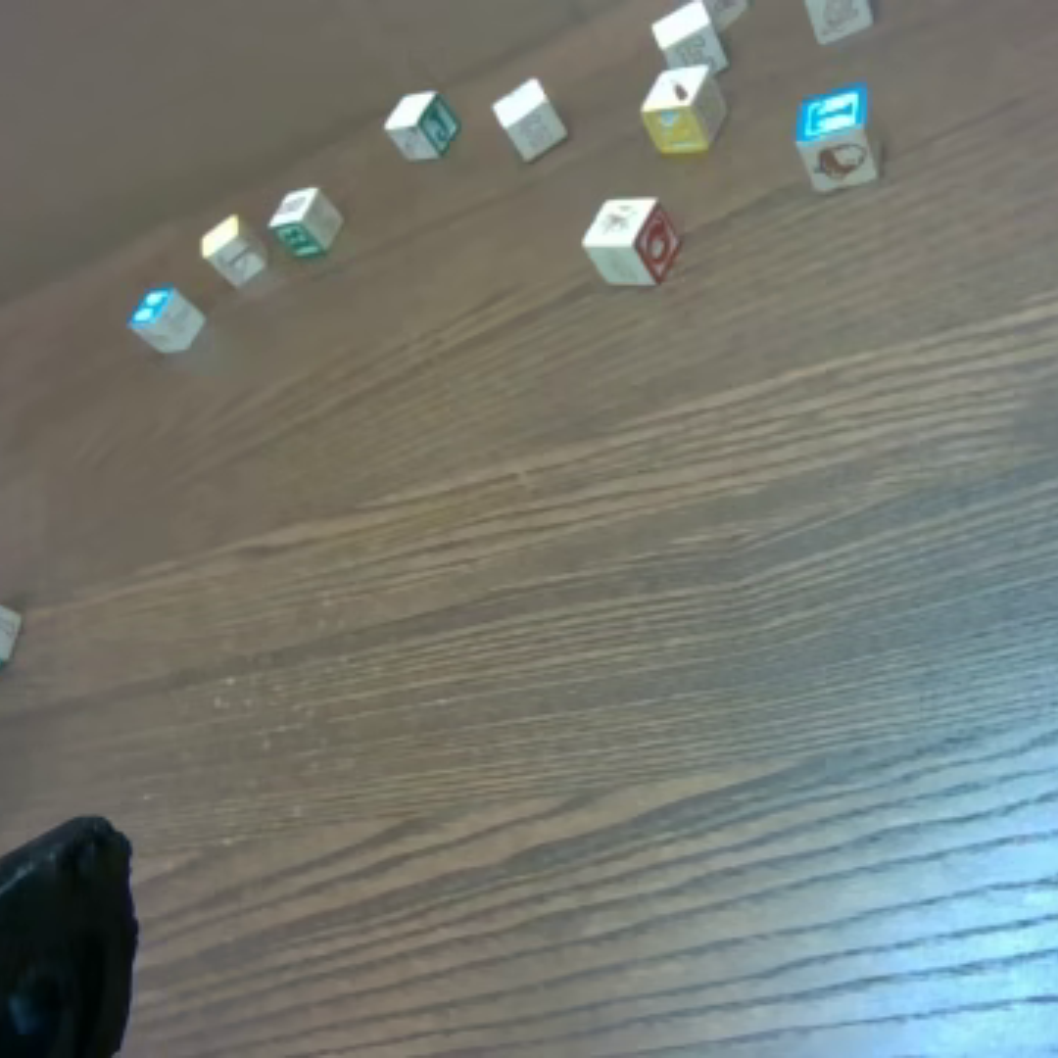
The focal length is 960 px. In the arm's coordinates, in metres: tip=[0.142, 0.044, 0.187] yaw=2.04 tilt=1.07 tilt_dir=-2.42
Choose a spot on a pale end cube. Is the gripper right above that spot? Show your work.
Pale end cube: pixel (633, 239)
Spot straight below the gripper: (946, 1047)
Offset right in the image ≈ -0.082 m
Offset up in the image ≈ 0.327 m
Image right, in the arm's axes = (cos(yaw), sin(yaw)) = (cos(2.04), sin(2.04)) = (-0.452, 0.892)
Image up, in the arm's axes = (-sin(yaw), cos(yaw)) = (-0.892, -0.452)
Move = offset right * image right + offset up * image up = -0.082 * (-0.452, 0.892) + 0.327 * (-0.892, -0.452) = (-0.255, -0.221) m
Goal = tip + move = (0.142, 0.044) + (-0.255, -0.221) = (-0.113, -0.177) m
Distance to move = sqrt((-0.255)^2 + (-0.221)^2) = 0.337 m
Lined up (within 0.02 m)? 0.337 >= 0.02, so no
